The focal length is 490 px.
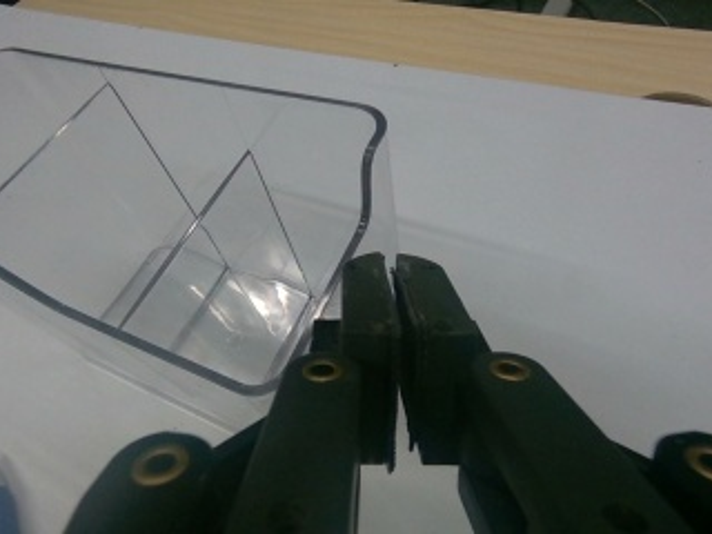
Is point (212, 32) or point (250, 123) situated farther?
point (212, 32)

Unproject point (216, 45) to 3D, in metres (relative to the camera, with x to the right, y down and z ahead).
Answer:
(-0.091, -0.145, 0.313)

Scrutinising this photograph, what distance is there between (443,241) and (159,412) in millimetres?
130

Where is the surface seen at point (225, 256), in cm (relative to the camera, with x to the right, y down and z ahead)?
(-5.8, -0.4, 21.4)

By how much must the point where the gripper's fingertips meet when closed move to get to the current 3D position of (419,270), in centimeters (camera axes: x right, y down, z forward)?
(0.7, -0.6, -1.2)

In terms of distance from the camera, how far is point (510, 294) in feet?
0.61

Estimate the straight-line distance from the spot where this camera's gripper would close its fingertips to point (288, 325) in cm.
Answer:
8.6

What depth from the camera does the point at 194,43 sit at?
1.049 ft

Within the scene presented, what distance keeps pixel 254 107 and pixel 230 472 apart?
90 mm

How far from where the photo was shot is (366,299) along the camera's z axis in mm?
88

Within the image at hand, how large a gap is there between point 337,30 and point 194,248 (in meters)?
0.21

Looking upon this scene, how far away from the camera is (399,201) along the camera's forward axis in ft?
0.71

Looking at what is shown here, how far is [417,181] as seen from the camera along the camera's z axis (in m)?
0.22

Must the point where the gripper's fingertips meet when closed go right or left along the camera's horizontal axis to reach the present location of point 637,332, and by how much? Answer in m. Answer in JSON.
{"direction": "right", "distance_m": 0.092}

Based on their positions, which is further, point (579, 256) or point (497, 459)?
point (579, 256)

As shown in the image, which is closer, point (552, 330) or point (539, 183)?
point (552, 330)

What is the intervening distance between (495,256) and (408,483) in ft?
0.30

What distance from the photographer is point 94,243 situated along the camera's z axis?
0.23m

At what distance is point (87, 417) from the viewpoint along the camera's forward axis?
7.14 inches

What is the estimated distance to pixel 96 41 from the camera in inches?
13.44

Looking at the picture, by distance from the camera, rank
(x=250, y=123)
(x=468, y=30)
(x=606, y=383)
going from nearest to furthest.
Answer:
1. (x=250, y=123)
2. (x=606, y=383)
3. (x=468, y=30)

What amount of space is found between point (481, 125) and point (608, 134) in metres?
0.06

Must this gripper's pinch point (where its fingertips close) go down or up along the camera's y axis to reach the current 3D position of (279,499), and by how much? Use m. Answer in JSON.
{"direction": "down", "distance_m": 0.018}

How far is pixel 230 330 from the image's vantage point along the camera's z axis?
0.19m

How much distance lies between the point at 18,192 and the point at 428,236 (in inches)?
5.91

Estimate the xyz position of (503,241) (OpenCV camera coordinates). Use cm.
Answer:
(6.0, -1.0, 19.8)

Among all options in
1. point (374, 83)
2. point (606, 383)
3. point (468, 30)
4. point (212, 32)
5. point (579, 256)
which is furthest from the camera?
point (212, 32)
